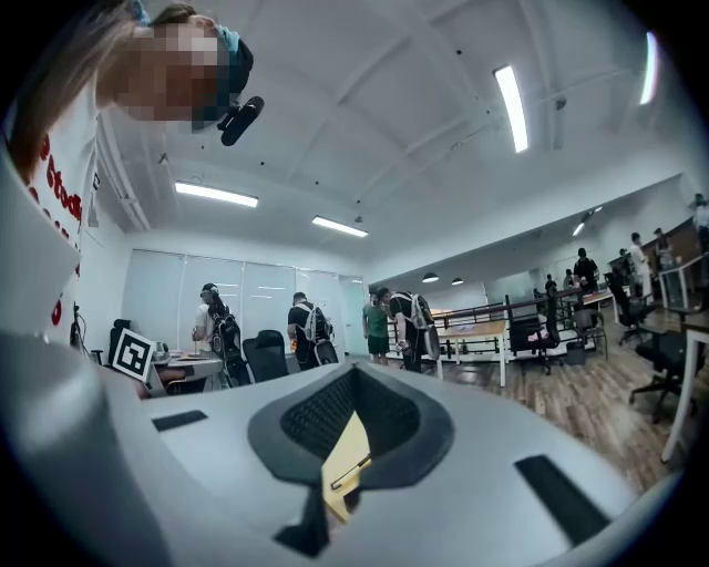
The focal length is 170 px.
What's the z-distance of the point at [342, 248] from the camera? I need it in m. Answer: 4.464 m
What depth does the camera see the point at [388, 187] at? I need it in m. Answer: 3.170 m
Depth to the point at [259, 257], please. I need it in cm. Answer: 309.9 cm
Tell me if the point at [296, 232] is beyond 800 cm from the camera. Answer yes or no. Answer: no
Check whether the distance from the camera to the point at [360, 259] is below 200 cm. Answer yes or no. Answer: no
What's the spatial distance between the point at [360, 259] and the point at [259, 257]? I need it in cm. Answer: 265.8 cm
